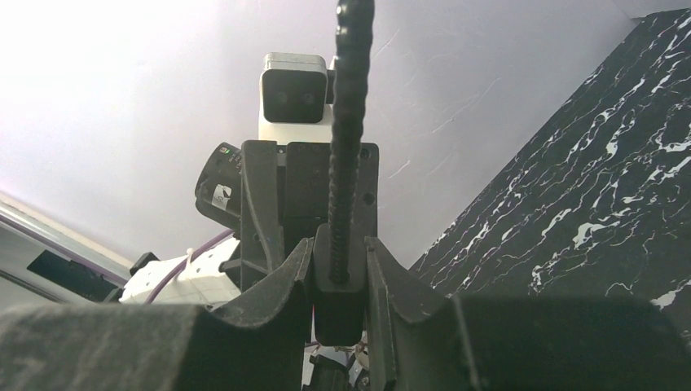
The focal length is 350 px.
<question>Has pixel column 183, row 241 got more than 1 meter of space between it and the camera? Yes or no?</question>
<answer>no</answer>
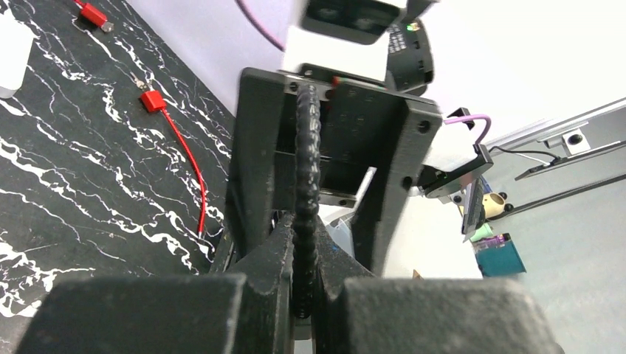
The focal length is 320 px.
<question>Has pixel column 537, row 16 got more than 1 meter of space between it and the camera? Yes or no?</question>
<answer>no</answer>
